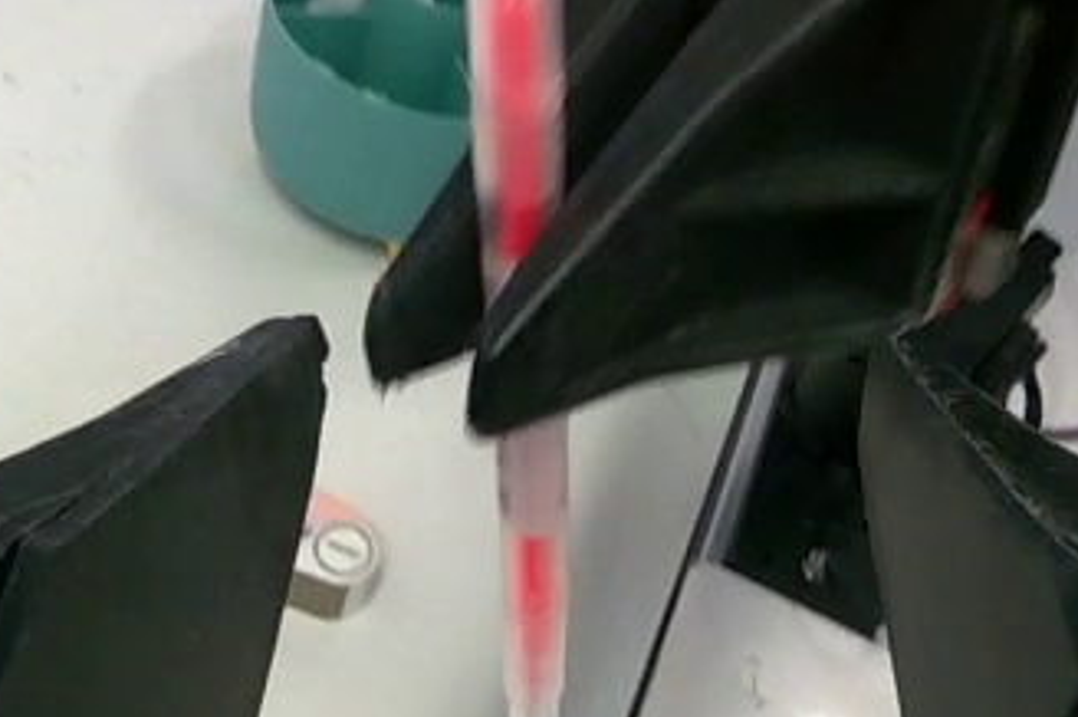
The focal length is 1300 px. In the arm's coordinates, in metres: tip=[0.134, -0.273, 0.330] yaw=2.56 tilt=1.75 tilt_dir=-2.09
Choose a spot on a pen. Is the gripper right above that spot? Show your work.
Pen: at (514, 4)
Where the gripper would land: (582, 360)
Gap right in the image ≈ -0.019 m
Gap up in the image ≈ 0.013 m
Image right, in the arm's axes = (cos(yaw), sin(yaw)) = (cos(2.56), sin(2.56)) = (-0.836, 0.549)
Image up, in the arm's axes = (-sin(yaw), cos(yaw)) = (-0.549, -0.836)
Move = gap right × image right + gap up × image up = -0.019 × (-0.836, 0.549) + 0.013 × (-0.549, -0.836) = (0.009, -0.021) m
Target = tip + move = (0.134, -0.273) + (0.009, -0.021) = (0.143, -0.294) m
Length of the move = √(0.009² + (-0.021)²) = 0.023 m
Lined up (within 0.02 m)? 0.023 ≥ 0.02, so no
